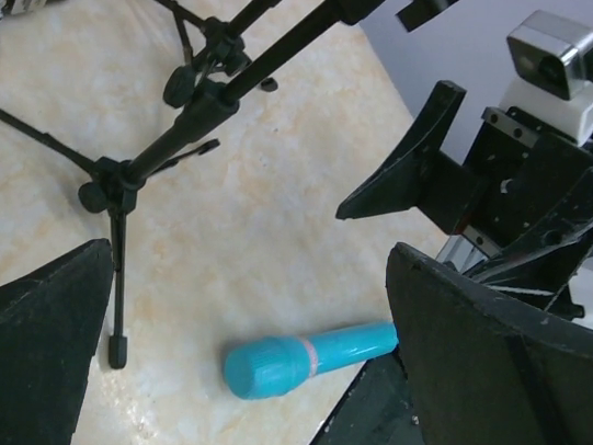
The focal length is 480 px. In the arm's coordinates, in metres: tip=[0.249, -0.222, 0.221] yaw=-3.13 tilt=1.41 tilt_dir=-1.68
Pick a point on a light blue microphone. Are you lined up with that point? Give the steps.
Light blue microphone: pixel (270, 363)
Going straight down, the gripper lands at: (45, 351)
Gap right in the image ~ 0.151 m
Gap up in the image ~ 0.004 m
Image right, in the arm's axes = (cos(yaw), sin(yaw)) = (cos(-3.13), sin(-3.13)) = (-1.000, -0.012)
Image up, in the arm's axes = (-sin(yaw), cos(yaw)) = (0.012, -1.000)
Move = gap right * image right + gap up * image up = 0.151 * (-1.000, -0.012) + 0.004 * (0.012, -1.000) = (-0.151, -0.006) m
Target = tip + move = (0.249, -0.222) + (-0.151, -0.006) = (0.098, -0.228) m
Length of the move = sqrt((-0.151)**2 + (-0.006)**2) = 0.151 m
Lined up (within 0.02 m)? 0.151 >= 0.02, so no
